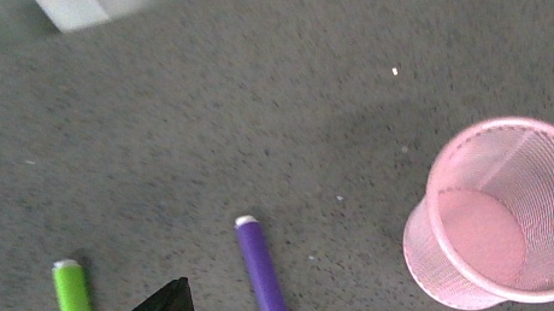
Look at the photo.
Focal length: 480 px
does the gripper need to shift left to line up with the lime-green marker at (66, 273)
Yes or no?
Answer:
Yes.
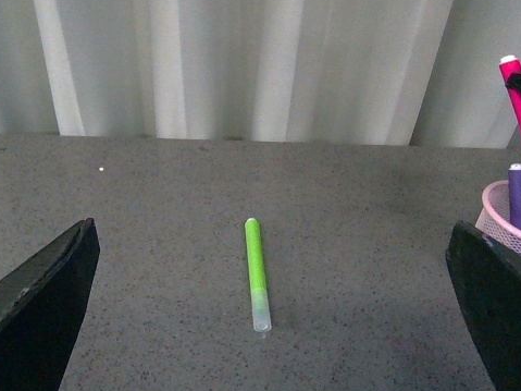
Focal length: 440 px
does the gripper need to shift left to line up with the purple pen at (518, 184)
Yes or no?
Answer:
No.
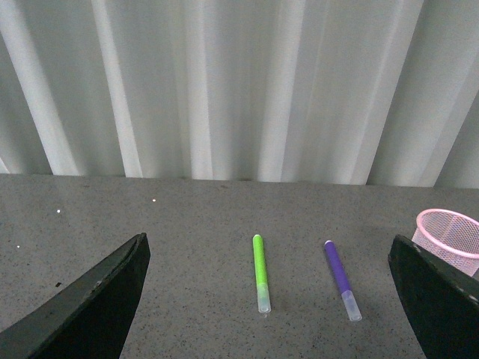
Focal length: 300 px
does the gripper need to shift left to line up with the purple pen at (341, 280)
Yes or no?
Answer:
No.
